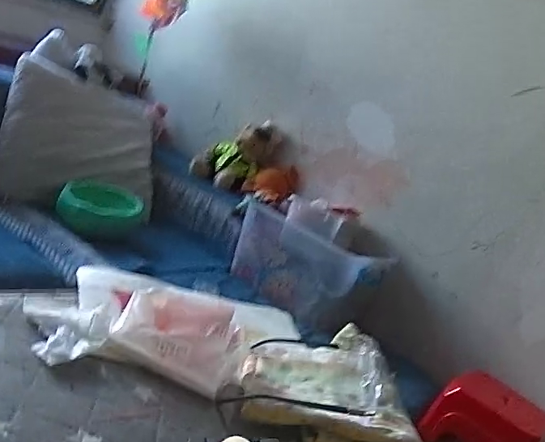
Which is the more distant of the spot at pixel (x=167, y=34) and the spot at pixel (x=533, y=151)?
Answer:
the spot at pixel (x=167, y=34)
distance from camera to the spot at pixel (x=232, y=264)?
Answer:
about 1.83 m
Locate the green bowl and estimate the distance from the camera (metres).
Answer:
(x=100, y=206), 1.80 m
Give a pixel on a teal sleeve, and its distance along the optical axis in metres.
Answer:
teal sleeve not visible
